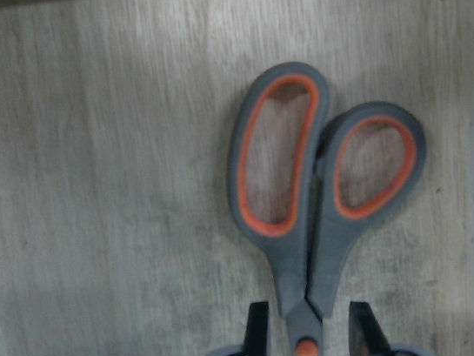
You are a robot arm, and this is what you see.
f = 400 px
### up/down in my cam frame to face the scissors
Use a full sentence.
The gripper, to aim squarely at the scissors, must move in the image up.

### What forward advance puts the fingertips level with the scissors? Use a full sentence.
Measured along the approach axis, the fingertips are short of the scissors by 0.011 meters.

